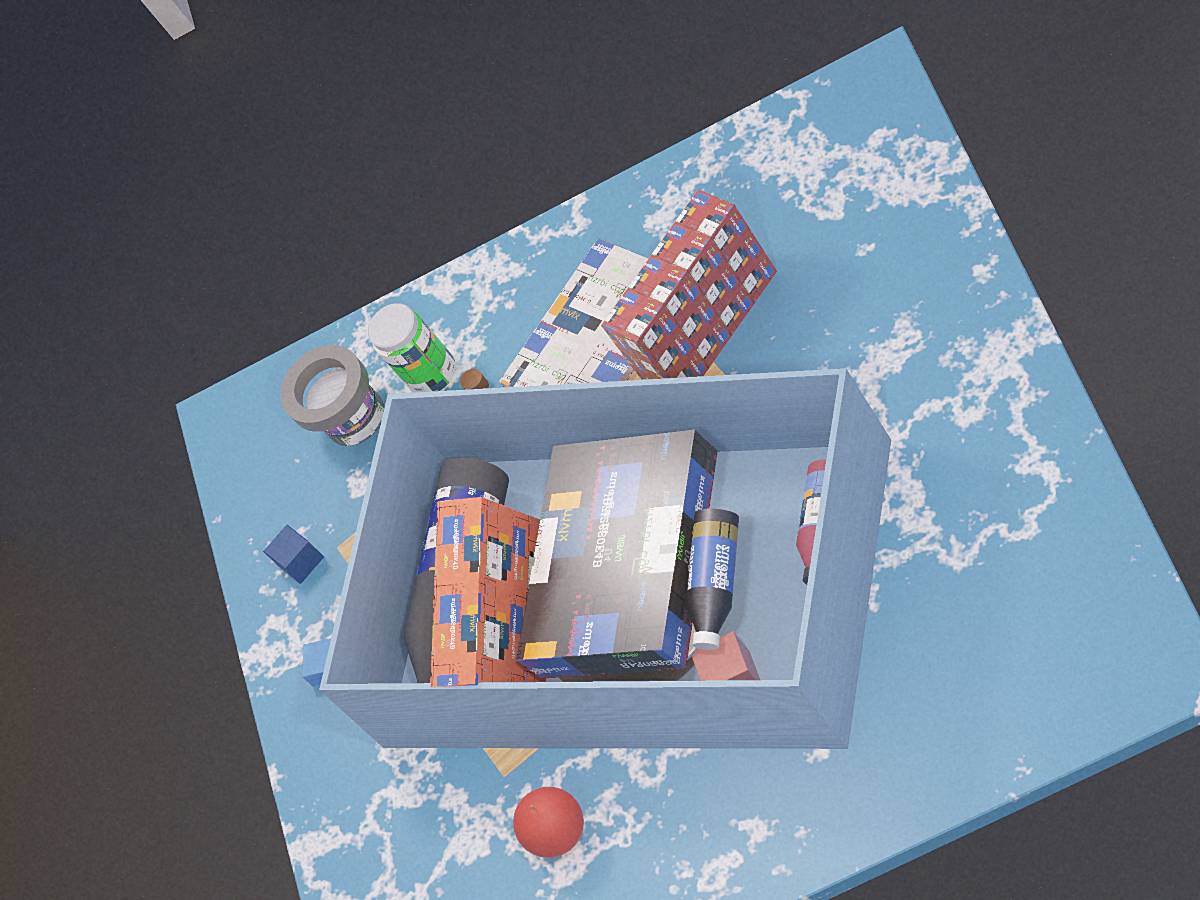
The cylinder located at (473, 380) is how far from the camera, in m?
3.76
The box located at (480, 592) is how far from the camera, in m?
3.36
The spot at (539, 856) is how far from the camera, in m?
3.36
The spot at (1195, 391) is how far from the camera, in m?
4.43
The spot at (848, 218) is how far from the camera, in m?
3.68
The spot at (1023, 850) is how far from the camera, in m?
4.17
What's the distance to the spot at (330, 542) from the camera position, in m?
3.75
